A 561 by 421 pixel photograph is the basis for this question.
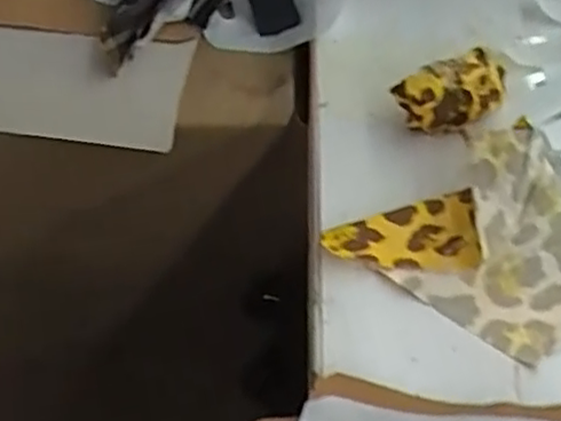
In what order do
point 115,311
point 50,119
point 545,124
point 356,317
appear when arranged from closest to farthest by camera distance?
point 356,317 < point 545,124 < point 50,119 < point 115,311

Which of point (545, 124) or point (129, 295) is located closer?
point (545, 124)

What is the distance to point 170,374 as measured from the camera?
66.7cm

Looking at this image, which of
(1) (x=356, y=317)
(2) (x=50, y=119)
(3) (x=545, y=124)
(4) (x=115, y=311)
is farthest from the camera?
(4) (x=115, y=311)

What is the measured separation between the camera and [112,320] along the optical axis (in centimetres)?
63.0

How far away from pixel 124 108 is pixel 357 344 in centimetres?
20.5

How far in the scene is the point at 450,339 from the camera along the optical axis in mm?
341

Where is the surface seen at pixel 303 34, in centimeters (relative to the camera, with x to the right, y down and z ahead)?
(1.5, -11.1, 46.3)

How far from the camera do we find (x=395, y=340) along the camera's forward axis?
1.122 feet

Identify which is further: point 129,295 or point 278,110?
point 129,295

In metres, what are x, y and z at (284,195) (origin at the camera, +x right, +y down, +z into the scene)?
(0.003, -0.010, 0.500)

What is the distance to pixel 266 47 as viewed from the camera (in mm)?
481

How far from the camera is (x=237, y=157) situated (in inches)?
18.31

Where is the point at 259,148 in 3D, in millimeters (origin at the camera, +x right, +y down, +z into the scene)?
(-13, -39, 458)

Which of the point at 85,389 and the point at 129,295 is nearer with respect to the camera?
the point at 129,295

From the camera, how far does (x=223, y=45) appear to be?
0.487 meters

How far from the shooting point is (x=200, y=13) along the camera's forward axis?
0.478 metres

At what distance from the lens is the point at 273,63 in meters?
0.471

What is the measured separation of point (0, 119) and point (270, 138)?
0.166 metres

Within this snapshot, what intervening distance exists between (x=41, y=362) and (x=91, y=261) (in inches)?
5.52

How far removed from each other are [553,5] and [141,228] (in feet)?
1.046

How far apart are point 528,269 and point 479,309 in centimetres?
3.1

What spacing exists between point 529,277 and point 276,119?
0.181 meters
